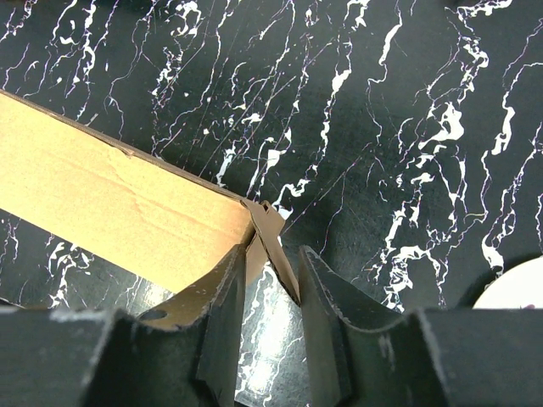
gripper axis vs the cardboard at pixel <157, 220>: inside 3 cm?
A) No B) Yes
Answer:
A
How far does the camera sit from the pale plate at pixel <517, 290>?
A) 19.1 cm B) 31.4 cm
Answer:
B
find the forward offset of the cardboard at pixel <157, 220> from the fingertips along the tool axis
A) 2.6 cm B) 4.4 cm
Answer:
A
